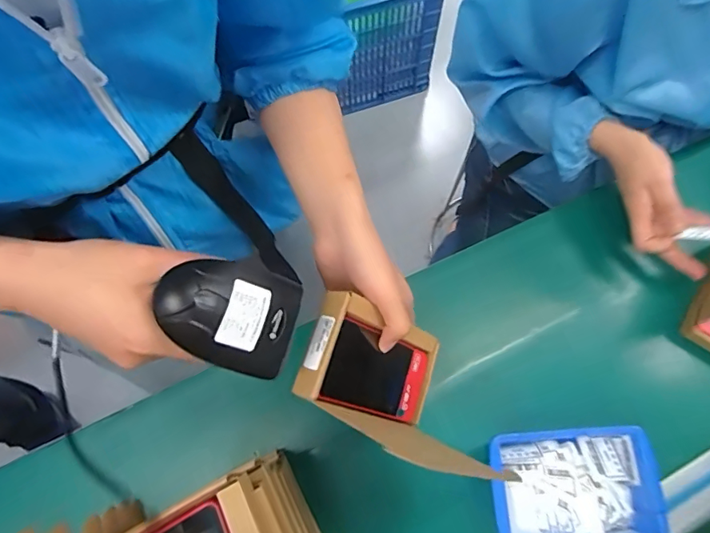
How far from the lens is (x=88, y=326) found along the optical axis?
300 millimetres

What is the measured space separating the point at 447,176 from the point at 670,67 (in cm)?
107.0

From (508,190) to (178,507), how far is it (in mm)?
640

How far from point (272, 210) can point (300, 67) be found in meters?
0.20

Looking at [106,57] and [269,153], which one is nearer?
[106,57]

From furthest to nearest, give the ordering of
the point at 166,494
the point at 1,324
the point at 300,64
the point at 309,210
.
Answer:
the point at 1,324, the point at 166,494, the point at 309,210, the point at 300,64

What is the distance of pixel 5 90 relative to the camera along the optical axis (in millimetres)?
220

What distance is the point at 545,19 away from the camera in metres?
0.47

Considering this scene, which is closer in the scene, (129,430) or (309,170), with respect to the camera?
(309,170)

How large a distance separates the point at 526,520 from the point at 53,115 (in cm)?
45.9

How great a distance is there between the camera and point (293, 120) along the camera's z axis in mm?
372

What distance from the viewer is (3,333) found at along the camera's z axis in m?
1.13

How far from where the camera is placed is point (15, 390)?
104.0 centimetres

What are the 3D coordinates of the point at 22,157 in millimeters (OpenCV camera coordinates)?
(-158, -53, 243)

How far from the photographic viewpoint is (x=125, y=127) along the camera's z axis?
0.920ft

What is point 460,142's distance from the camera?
1.47 meters

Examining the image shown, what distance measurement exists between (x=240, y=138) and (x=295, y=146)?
0.09 meters

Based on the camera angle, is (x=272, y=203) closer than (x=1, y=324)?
Yes

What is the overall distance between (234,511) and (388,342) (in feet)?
0.51

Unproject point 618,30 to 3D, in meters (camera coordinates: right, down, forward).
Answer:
(0.257, -0.230, 0.433)

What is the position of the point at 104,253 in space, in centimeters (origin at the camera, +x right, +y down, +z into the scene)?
(-14.5, -0.9, 29.5)

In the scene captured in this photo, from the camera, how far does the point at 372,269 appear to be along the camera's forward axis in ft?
1.22

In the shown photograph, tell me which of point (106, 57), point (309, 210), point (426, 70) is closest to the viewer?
point (106, 57)
